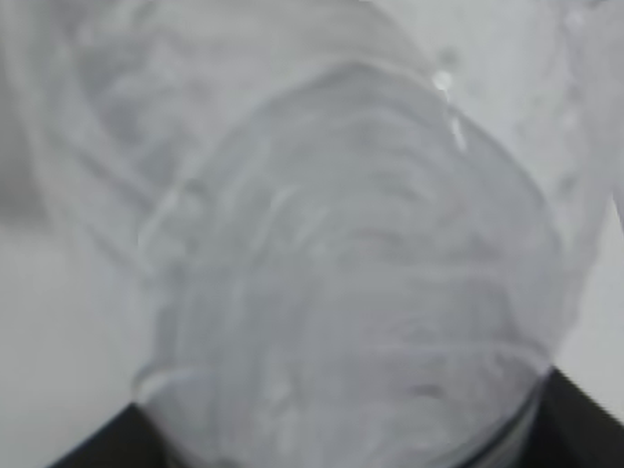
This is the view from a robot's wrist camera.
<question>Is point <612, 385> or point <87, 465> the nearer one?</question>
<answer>point <87, 465></answer>
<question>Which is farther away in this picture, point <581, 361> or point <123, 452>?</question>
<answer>point <581, 361></answer>
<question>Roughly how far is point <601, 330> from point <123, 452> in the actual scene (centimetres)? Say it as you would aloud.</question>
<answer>thirty-five centimetres</answer>
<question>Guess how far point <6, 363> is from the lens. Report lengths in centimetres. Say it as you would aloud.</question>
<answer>twenty centimetres</answer>
